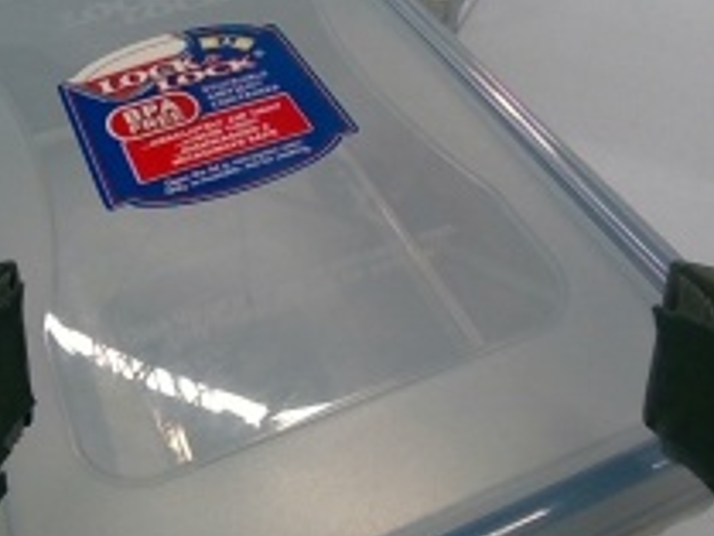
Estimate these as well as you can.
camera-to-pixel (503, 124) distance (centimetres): 16.2
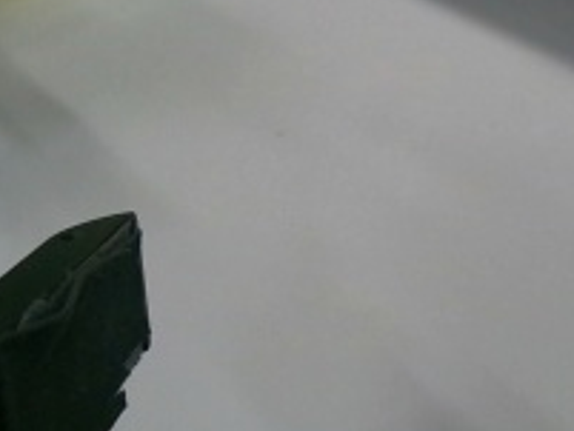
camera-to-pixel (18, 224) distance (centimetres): 23.5
